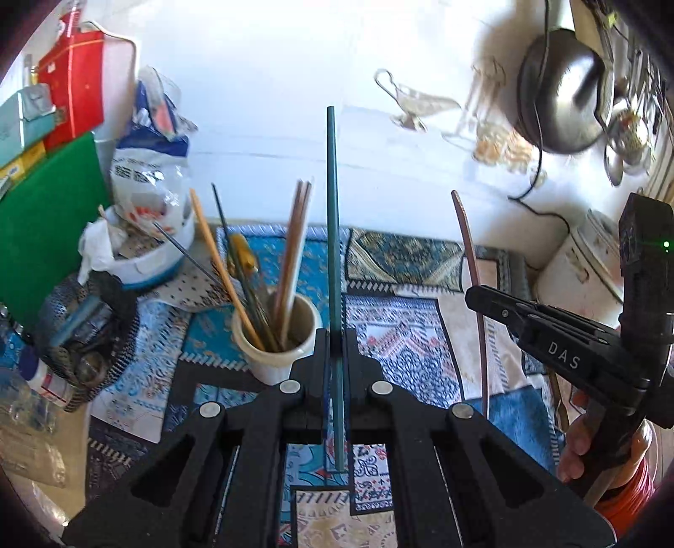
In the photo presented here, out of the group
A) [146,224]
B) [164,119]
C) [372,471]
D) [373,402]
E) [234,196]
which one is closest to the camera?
[373,402]

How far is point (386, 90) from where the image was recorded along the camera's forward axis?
0.925 ft

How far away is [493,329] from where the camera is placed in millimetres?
404

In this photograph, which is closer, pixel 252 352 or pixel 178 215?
pixel 252 352

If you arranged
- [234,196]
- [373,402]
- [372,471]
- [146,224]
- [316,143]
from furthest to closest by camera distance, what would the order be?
[234,196] → [316,143] → [146,224] → [372,471] → [373,402]

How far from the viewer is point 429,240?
1.493 feet

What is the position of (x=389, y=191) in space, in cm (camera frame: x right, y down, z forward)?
(8.3, -12.9, 39.8)

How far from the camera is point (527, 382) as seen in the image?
1.073 feet

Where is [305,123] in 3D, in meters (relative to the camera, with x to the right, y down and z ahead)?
(-0.045, -0.206, 0.317)

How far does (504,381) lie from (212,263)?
527 millimetres

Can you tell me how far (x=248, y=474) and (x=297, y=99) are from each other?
374 mm

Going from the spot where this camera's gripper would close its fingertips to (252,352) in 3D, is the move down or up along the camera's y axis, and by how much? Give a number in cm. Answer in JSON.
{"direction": "down", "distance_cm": 4.1}

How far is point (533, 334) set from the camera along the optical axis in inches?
3.85

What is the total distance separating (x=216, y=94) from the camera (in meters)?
0.271

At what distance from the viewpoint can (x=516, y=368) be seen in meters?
0.352

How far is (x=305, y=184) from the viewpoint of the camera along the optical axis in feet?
0.850

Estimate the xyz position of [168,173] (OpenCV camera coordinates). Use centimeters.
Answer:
(-21.3, -12.3, 25.8)

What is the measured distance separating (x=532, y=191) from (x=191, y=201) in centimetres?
60.3

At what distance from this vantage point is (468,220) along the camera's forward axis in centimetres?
43.4

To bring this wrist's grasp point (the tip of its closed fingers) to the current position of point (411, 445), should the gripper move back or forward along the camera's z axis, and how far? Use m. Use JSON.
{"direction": "back", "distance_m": 0.077}

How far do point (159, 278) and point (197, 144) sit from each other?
20.9cm

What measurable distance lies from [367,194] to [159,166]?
12.16 inches

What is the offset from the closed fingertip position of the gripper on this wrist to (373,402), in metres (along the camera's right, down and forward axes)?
(0.011, 0.007, -0.056)

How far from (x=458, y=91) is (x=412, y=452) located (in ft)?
1.319

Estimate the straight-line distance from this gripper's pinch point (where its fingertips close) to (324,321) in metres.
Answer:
0.243

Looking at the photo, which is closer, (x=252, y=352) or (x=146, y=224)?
(x=252, y=352)

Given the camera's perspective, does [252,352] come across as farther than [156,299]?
No
